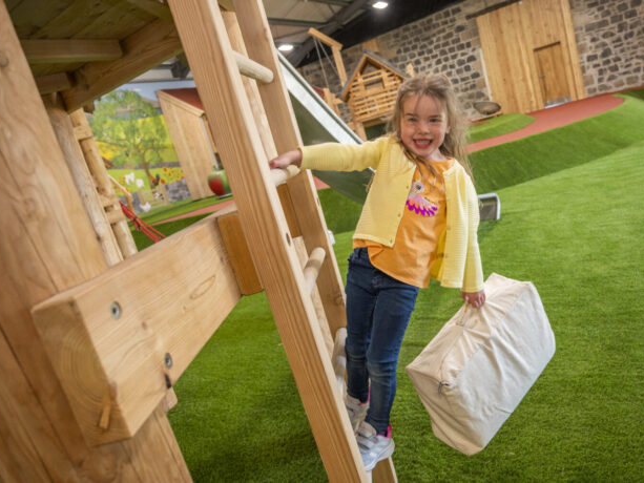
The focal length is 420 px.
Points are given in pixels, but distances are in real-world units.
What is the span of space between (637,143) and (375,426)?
6.04 m

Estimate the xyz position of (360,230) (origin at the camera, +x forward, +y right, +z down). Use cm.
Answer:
(144, 13, -4)

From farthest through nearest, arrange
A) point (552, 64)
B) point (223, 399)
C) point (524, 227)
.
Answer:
point (552, 64) > point (524, 227) > point (223, 399)

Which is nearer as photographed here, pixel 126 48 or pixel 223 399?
pixel 126 48

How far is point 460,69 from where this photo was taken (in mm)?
11734

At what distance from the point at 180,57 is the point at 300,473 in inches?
74.7

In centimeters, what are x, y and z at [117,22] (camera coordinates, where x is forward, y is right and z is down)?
(146, -72, -77)

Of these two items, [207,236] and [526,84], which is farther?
[526,84]

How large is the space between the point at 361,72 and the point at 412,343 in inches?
326

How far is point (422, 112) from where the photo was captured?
142 cm

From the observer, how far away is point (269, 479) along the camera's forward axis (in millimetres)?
1556

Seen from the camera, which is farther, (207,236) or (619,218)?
(619,218)

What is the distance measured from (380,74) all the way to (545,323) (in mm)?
7819

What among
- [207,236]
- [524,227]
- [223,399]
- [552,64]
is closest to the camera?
[207,236]

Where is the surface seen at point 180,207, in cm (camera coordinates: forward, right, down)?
(1048, -355, -86)

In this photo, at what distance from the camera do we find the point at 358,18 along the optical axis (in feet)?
41.0

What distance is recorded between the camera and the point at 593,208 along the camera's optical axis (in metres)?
3.44

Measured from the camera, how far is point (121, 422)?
450 mm

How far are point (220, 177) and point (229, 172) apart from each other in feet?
32.1

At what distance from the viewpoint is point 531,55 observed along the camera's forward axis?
1074 cm

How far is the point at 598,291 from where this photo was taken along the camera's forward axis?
223cm

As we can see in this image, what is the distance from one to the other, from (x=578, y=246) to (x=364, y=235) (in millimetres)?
2158

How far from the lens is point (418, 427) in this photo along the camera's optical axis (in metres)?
1.63
